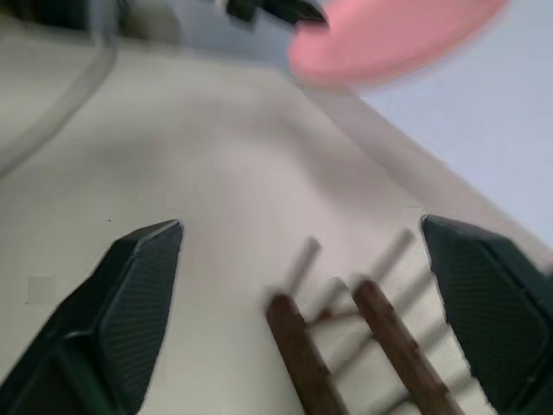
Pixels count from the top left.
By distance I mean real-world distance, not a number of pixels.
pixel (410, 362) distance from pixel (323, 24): 345 mm.
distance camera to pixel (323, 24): 368 mm.
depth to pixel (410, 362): 286 mm.
